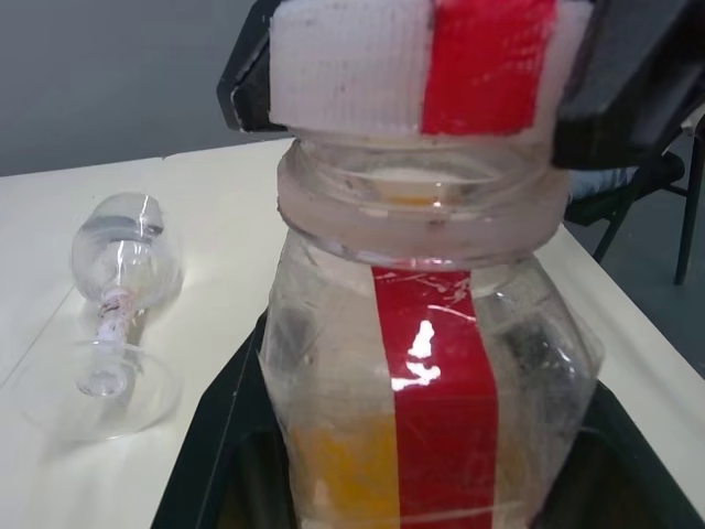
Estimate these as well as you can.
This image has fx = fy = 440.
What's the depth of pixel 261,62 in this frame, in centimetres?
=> 6.5 centimetres
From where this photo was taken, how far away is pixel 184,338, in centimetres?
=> 28.1 centimetres
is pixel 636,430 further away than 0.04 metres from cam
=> yes
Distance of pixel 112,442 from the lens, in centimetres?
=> 22.5 centimetres
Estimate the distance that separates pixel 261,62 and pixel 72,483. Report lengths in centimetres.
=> 23.3 centimetres
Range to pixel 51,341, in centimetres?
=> 29.1 centimetres
